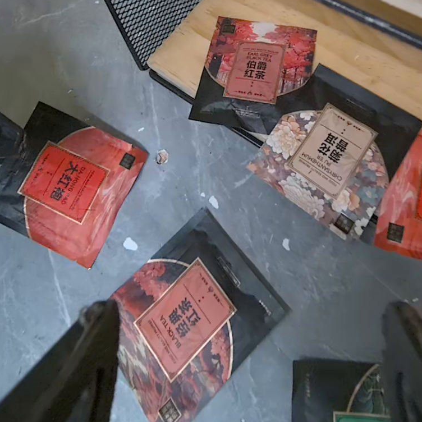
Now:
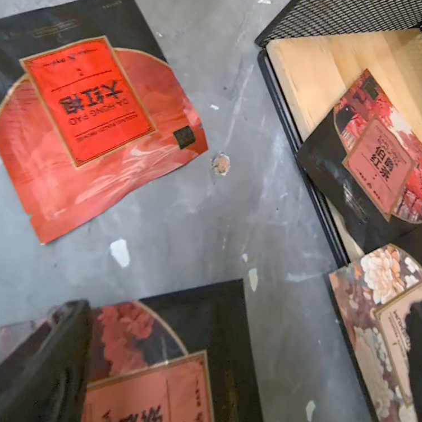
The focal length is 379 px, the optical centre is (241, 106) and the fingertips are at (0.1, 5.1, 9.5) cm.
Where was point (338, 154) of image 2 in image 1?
[218, 92]
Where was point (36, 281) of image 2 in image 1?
[97, 286]
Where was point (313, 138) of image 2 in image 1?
[198, 97]
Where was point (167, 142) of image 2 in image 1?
[119, 172]
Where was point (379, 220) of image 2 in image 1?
[268, 108]
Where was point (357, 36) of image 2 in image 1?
[204, 0]
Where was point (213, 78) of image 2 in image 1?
[132, 113]
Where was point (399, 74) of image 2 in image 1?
out of view
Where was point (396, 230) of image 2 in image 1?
[284, 103]
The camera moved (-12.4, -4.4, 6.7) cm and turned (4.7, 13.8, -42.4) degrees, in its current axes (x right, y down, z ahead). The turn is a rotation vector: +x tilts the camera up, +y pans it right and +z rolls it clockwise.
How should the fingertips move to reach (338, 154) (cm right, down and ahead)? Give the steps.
Same point in image 1: (218, 92)
Lens distortion: small
Corrected for the turn = (218, 92) rotated by (-4.7, -13.8, 42.4) degrees = (137, 75)
Shift in x = 137 − 338 = -201 px
Pixels from centre = 137 − 241 = -104 px
Depth = (focal length × move right − pixels from centre × move ahead) / shift = (379 × (-12.4) − (-104) × 6.7) / (-201) = (-4699.6 − (-696.8)) / (-201) = -4002.8 / (-201) = 19.9 cm
Right of the camera ≈ 5.1 cm
Down from the camera ≈ 2.3 cm
From the fingertips = (right, down, depth) − fingertips = (5.1, 2.3, 19.9) − (0.1, 5.1, 9.5) = (5.0, -2.8, 10.4) cm
Between the fingers? no
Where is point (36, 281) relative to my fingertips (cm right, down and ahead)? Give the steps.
Same point in image 1: (97, 286)
Lens distortion: small, but non-square pixels can throw off triangulation
Estimated depth ≈ 13.3 cm
Right of the camera ≈ -7.2 cm
Down from the camera ≈ 5.8 cm
From the fingertips = (right, down, depth) − fingertips = (-7.2, 5.8, 13.3) − (0.1, 5.1, 9.5) = (-7.3, 0.7, 3.8) cm
Between the fingers? no
